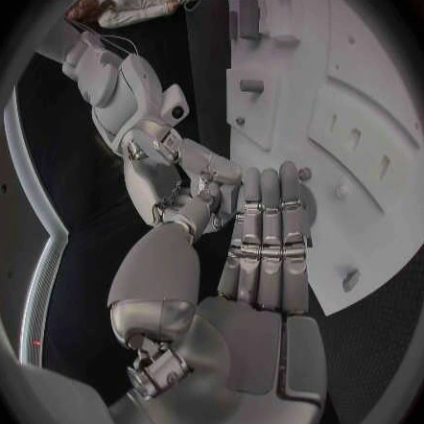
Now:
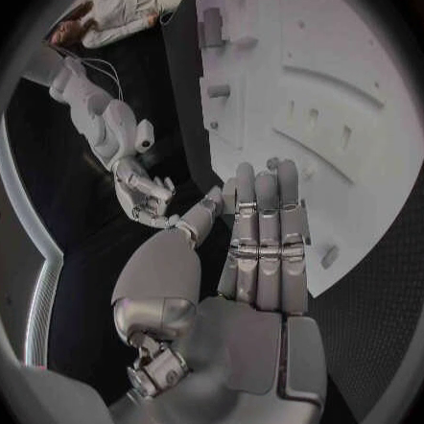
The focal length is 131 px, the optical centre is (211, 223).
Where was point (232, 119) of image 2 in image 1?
[262, 118]
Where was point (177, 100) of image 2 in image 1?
[198, 90]
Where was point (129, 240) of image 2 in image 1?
[137, 227]
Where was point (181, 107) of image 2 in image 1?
[202, 98]
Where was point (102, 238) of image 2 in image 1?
[109, 221]
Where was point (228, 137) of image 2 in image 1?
[255, 137]
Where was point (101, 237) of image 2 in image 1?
[108, 220]
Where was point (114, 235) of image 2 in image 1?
[122, 220]
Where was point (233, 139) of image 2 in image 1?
[261, 140]
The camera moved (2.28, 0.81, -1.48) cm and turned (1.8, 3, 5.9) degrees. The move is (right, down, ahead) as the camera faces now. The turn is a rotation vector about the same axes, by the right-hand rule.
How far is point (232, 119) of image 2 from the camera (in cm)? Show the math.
In image 1: (262, 118)
Lens distortion: too large to triangulate
Depth by eye ≈ 20.1 cm
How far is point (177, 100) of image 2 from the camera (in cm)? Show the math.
In image 1: (198, 90)
Lens distortion: too large to triangulate
Depth by eye ≈ 44.3 cm
